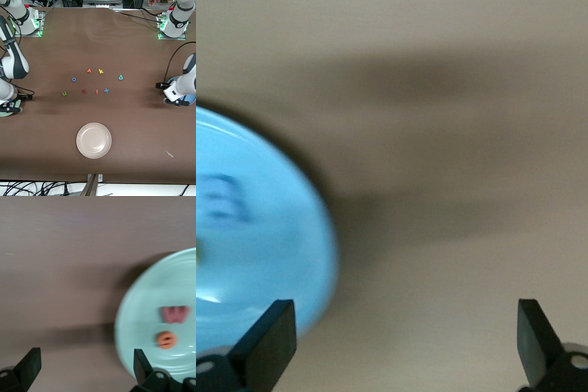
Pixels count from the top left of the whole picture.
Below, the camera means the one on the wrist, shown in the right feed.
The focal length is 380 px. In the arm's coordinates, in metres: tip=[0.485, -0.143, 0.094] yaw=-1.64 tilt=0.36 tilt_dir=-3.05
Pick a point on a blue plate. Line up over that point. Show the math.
Blue plate: at (264, 218)
Going straight down, the gripper lands at: (406, 191)
Offset right in the image ≈ -0.095 m
Offset up in the image ≈ -0.010 m
Image right, in the arm's axes = (cos(yaw), sin(yaw)) = (cos(-1.64), sin(-1.64)) = (-0.069, -0.998)
Image up, in the arm's axes = (-sin(yaw), cos(yaw)) = (0.998, -0.069)
Move = offset right · image right + offset up · image up = -0.095 · (-0.069, -0.998) + (-0.010) · (0.998, -0.069) = (-0.003, 0.096) m
New position = tip + move = (0.485, -0.143) + (-0.003, 0.096) = (0.482, -0.047) m
Length of the move = √((-0.003)² + 0.096²) = 0.096 m
Lined up before the move (within 0.02 m)? 0.096 ≥ 0.02, so no
